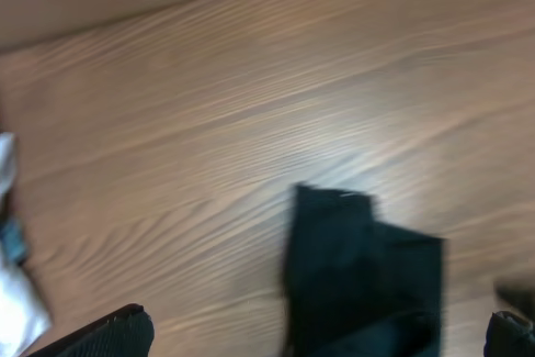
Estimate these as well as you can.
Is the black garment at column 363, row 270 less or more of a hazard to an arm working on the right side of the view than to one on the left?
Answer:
More.
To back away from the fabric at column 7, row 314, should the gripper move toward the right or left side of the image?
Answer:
Right.
